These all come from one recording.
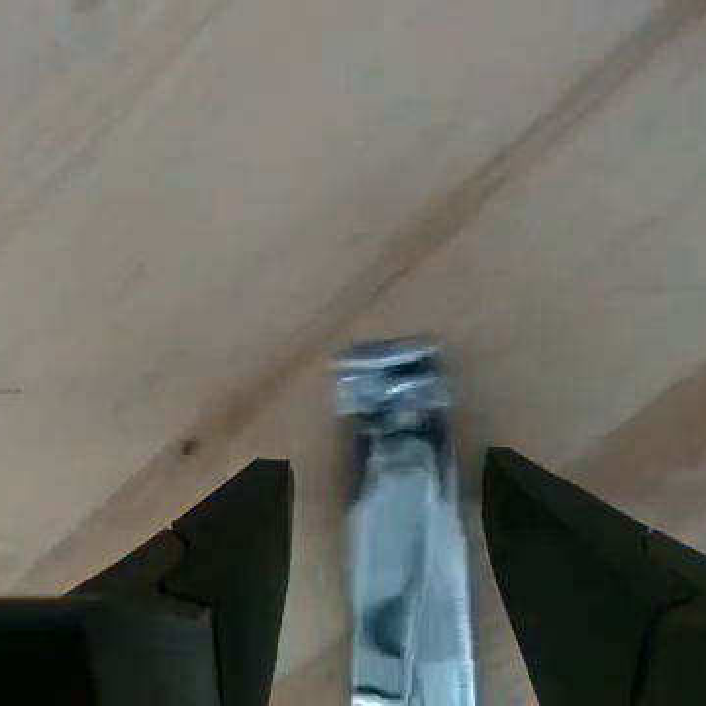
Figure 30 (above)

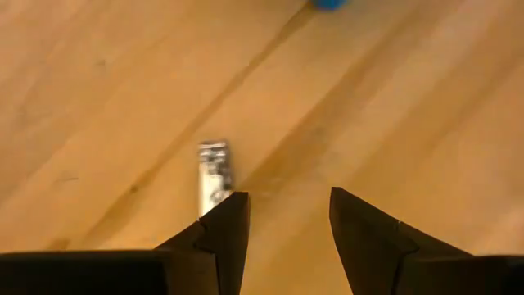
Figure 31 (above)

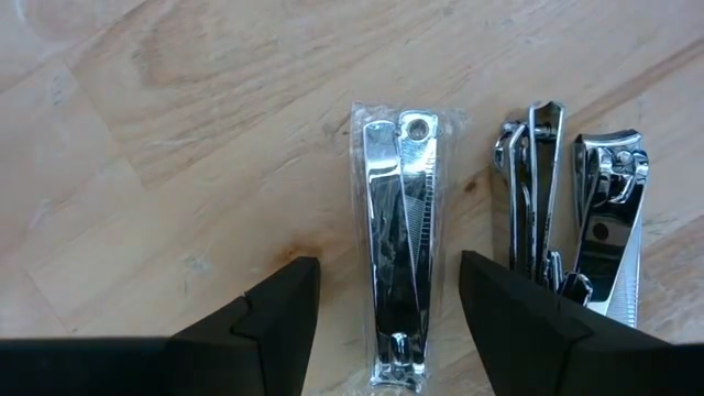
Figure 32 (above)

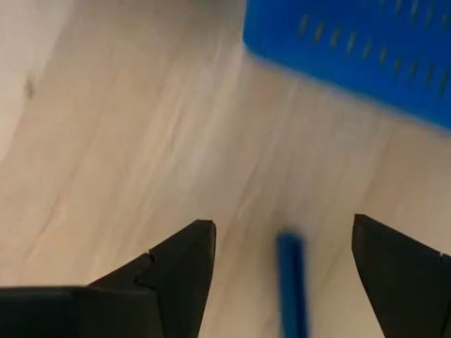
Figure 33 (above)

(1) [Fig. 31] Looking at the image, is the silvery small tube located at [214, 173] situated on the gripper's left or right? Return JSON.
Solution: {"result": "left"}
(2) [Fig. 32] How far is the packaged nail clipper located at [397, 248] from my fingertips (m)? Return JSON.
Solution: {"result_m": 0.016}
